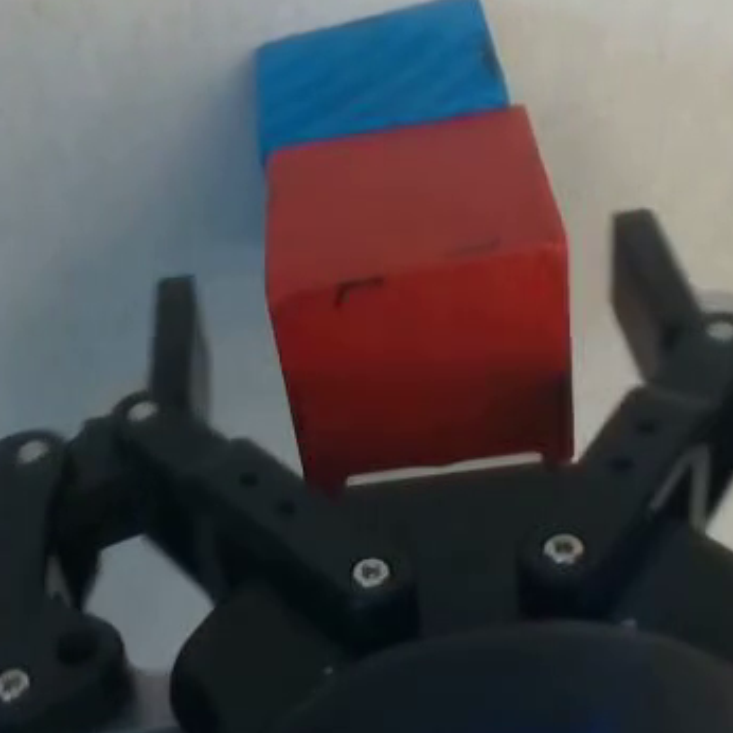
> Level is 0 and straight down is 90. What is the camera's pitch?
53°
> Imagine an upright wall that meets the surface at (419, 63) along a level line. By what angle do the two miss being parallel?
0°
